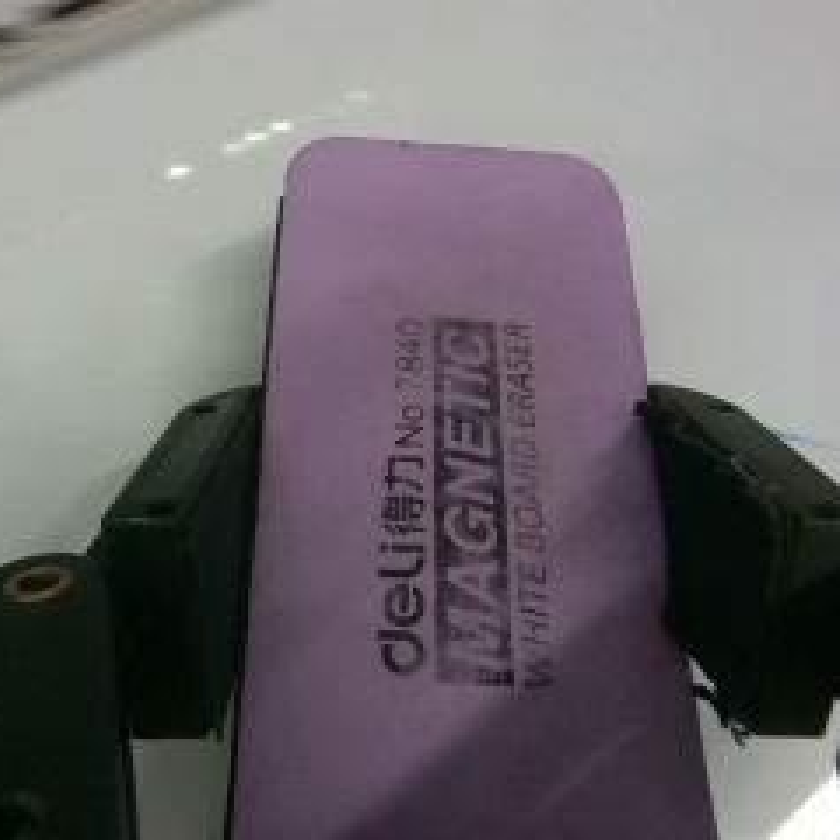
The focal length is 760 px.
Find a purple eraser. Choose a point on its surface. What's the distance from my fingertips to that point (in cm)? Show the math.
Where the fingertips would meet: pixel (446, 471), depth ~ 11.4 cm
Purple eraser: pixel (470, 708), depth ~ 7.6 cm
Ahead = object depth - fingertip depth = 7.6 - 11.4 = -3.8 cm
Right of the fingertips ~ -0.1 cm
Down from the fingertips ~ 2.1 cm
Distance = sqrt(ahead**2 + right**2 + down**2) = sqrt((-3.8)**2 + (-0.1)**2 + 2.1**2) = 4.3 cm
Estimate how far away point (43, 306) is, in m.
0.134
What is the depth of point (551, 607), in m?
0.081
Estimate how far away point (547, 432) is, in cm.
8.9
